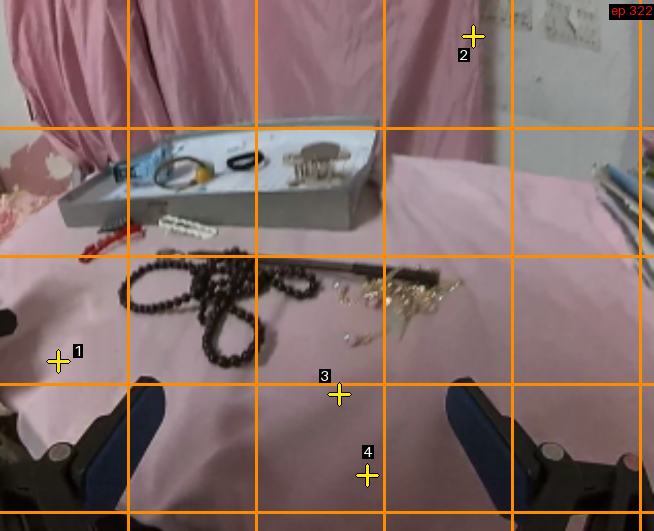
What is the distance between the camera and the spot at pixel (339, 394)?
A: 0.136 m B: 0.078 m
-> A
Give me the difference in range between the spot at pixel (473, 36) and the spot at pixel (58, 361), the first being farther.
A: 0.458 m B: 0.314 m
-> A
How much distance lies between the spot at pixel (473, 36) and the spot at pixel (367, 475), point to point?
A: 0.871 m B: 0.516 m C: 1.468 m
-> A
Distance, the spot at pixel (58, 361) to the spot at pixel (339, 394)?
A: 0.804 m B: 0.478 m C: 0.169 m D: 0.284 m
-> C
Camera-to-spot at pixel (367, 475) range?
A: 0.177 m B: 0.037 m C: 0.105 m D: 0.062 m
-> C
